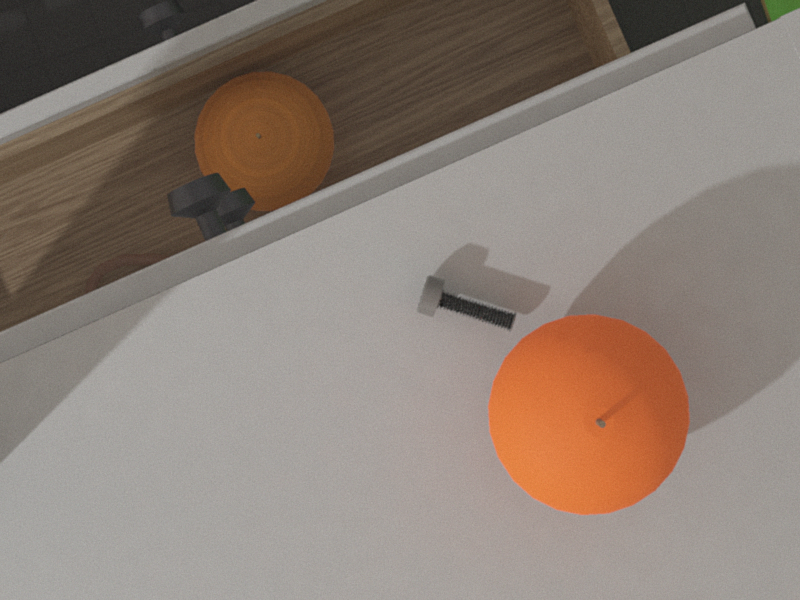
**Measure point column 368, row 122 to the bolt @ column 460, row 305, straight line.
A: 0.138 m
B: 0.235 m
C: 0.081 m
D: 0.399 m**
D

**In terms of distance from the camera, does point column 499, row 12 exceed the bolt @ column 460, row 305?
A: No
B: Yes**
B

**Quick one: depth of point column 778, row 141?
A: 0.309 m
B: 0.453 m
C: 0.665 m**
C

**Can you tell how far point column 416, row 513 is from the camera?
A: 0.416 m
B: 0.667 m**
B

